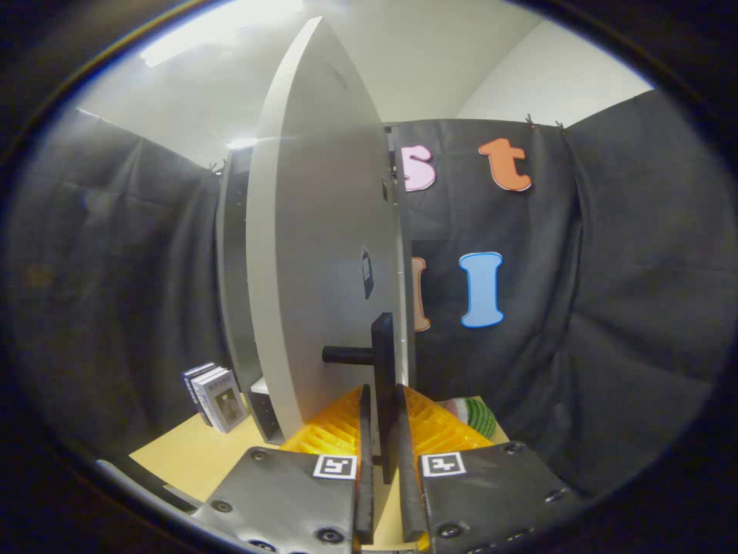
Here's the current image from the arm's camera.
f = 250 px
Q: Of the spot at pixel (553, 314) and the spot at pixel (442, 445), which is a longer way from the camera?
A: The spot at pixel (553, 314).
Q: From this vantage point, how far off is the spot at pixel (553, 309)? Give it in inches. No need to be exact. Spell it out.
A: Twenty-five inches.
Q: Tell me the distance from the camera to the spot at pixel (473, 151). Give it in inches. No need to be exact. Spell it out.
A: Twenty-seven inches.
Q: How far away does the spot at pixel (511, 350) sit from the point where this was shot? Give it in inches. No need to be exact. Spell it out.
A: Twenty-eight inches.
Q: How far is the spot at pixel (515, 369) from where the picture was taken? Give it in inches. No need to be exact. Spell it out.
A: Twenty-eight inches.
